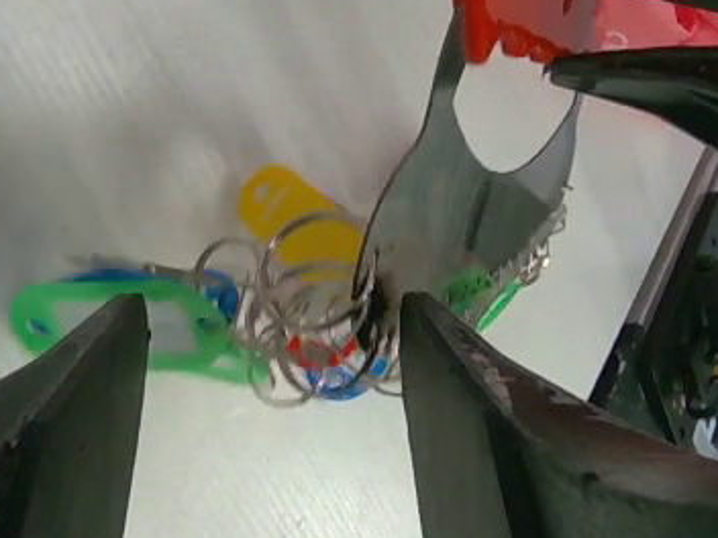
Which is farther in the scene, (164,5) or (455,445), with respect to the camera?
(164,5)

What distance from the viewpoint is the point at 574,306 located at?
0.41 m

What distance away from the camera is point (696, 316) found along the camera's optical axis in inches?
19.80

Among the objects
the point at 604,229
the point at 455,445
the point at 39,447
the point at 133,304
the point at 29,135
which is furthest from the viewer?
the point at 604,229

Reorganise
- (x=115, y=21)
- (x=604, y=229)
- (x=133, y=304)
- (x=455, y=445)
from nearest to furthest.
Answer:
(x=455, y=445) → (x=133, y=304) → (x=115, y=21) → (x=604, y=229)

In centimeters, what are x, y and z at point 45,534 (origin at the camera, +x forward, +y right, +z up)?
(8.4, -3.3, -2.8)

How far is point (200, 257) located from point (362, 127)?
0.09m

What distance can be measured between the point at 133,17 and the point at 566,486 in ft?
0.60

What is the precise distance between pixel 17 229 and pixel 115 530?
90 mm

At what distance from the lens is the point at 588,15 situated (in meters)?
0.20

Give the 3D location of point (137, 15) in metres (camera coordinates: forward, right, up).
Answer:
(0.210, -0.061, 0.070)

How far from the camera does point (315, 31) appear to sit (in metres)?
0.27

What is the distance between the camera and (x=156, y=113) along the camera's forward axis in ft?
0.70

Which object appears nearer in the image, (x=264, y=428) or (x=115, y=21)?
(x=115, y=21)

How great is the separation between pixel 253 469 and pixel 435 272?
0.10 m

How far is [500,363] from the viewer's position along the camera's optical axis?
108 millimetres

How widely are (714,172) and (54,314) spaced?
526 mm

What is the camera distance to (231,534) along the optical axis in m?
0.23

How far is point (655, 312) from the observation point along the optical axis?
48.0 cm

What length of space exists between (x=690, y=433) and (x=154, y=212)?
15.46 inches

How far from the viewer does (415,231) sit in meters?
0.16

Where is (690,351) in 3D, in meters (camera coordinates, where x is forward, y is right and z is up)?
(0.491, 0.193, -0.047)

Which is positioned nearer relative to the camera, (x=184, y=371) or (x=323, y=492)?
(x=184, y=371)
